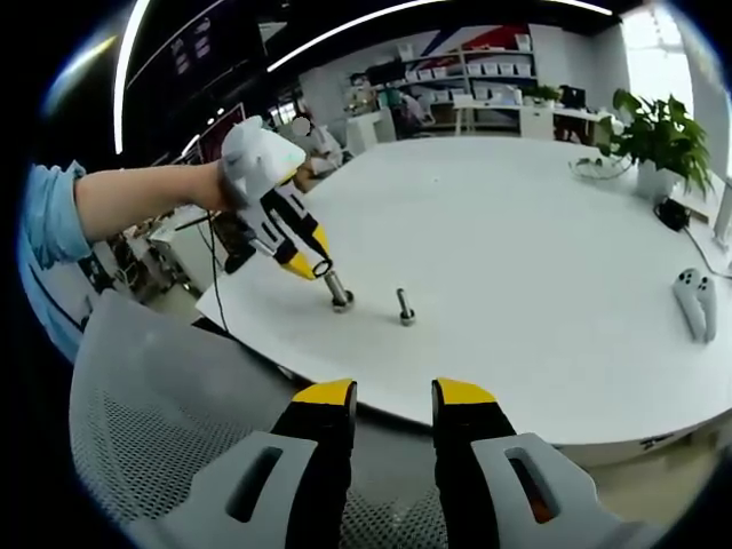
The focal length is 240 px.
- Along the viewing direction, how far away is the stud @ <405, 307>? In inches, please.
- 11.8 inches.
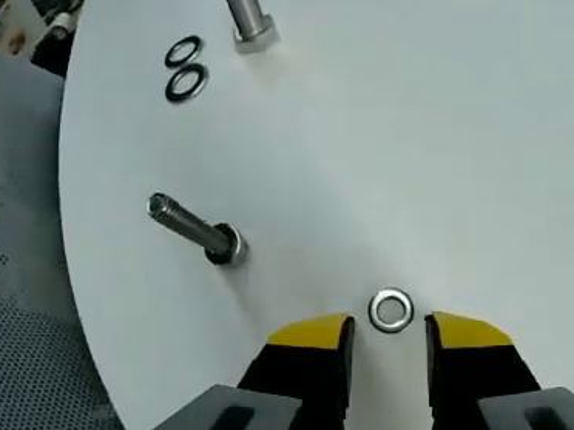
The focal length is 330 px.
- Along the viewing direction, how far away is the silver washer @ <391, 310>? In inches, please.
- 5.0 inches.
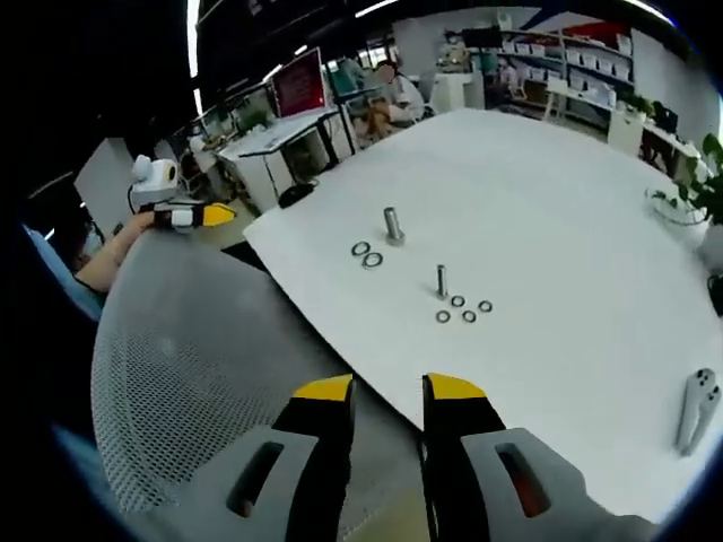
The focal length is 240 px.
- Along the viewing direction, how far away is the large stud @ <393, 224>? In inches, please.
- 15.1 inches.
